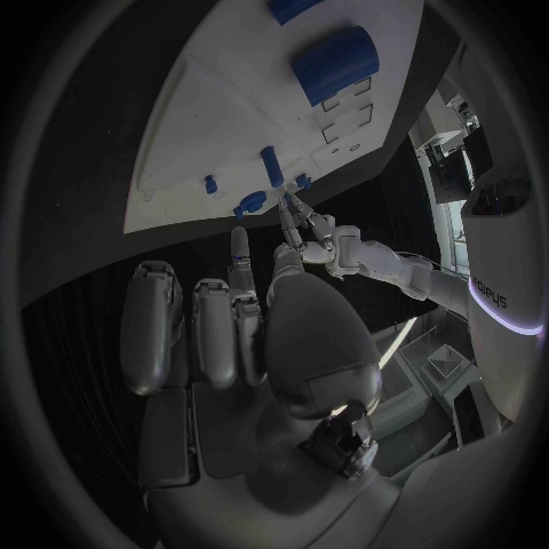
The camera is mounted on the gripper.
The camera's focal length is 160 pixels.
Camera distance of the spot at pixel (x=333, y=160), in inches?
10.8 in
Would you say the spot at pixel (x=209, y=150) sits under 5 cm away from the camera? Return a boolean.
False
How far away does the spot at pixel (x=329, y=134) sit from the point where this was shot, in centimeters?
15.3 cm
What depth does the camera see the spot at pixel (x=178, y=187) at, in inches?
5.6 in
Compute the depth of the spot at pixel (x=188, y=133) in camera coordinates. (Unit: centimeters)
9.0 cm
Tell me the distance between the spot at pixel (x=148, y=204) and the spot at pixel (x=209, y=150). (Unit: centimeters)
11.0 cm
